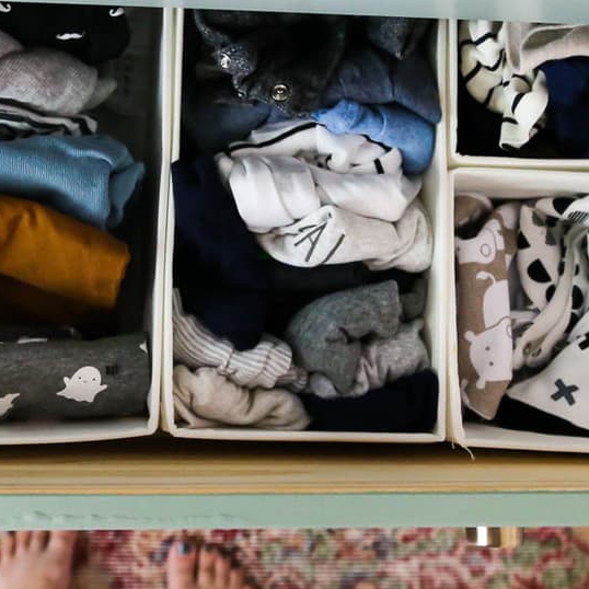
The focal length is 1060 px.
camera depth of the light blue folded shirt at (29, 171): 52.7 cm.
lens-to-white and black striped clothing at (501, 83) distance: 53.8 cm.
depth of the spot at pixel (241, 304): 53.2 cm.
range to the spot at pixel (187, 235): 53.1 cm.
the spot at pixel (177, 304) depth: 53.9 cm.
